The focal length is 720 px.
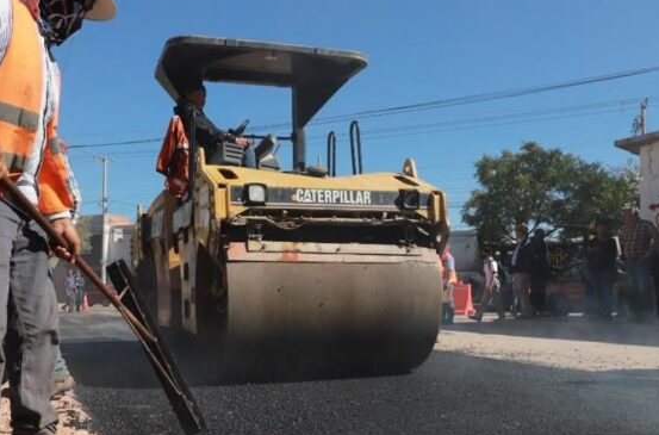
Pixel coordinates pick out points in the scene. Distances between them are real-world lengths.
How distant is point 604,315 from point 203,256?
8.15m

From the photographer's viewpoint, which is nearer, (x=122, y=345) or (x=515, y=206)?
(x=122, y=345)

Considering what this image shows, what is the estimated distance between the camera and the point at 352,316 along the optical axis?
4624 millimetres

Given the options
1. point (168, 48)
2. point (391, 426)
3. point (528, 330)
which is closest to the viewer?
point (391, 426)

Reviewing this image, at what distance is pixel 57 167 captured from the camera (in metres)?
2.80

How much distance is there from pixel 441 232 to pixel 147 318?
104 inches

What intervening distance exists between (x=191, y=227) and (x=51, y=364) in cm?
251

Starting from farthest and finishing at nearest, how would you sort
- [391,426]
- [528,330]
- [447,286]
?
[447,286] > [528,330] > [391,426]

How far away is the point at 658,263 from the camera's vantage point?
10833 mm

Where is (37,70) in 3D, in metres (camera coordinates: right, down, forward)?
(-0.97, -0.49, 2.39)

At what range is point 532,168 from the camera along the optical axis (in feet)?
100

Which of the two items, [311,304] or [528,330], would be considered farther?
[528,330]

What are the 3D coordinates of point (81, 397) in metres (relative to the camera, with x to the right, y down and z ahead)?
(-1.52, 1.10, 4.32)

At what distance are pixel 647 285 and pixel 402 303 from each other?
7245 mm

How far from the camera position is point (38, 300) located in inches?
96.8

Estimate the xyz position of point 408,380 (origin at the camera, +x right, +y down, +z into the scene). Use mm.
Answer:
(530, 1101, 4795)

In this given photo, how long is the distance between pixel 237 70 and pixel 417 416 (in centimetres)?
373

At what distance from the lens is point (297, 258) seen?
452 cm

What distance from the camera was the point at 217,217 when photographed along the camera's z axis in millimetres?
4414

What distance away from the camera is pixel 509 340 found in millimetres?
8560

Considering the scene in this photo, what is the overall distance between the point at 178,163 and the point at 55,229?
292cm

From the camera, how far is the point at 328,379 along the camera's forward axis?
4.85m

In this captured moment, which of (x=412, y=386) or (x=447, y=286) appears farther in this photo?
(x=447, y=286)
